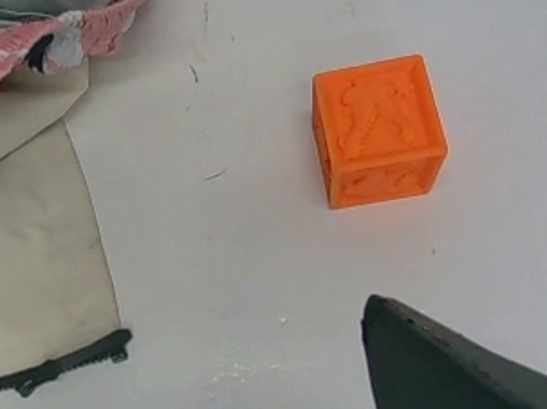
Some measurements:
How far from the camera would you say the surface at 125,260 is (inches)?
14.9 inches

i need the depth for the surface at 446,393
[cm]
11.1 centimeters

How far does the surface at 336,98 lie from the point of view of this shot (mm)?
354 millimeters

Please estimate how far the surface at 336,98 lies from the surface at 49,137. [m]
0.171 meters

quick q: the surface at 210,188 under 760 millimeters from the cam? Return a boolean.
true

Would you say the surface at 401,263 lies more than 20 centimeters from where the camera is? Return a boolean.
true

